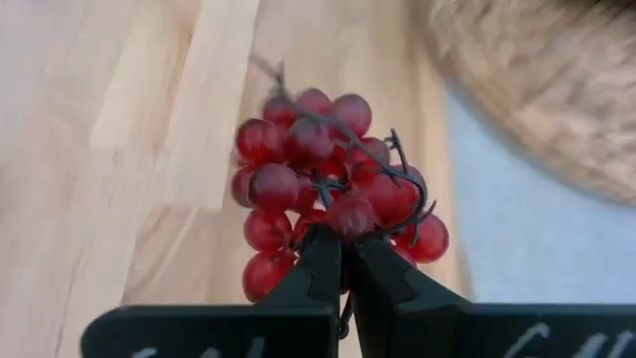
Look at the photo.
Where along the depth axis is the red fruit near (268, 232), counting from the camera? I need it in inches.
It's about 4.3 in away.

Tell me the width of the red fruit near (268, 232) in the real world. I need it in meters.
It's about 0.017 m across.

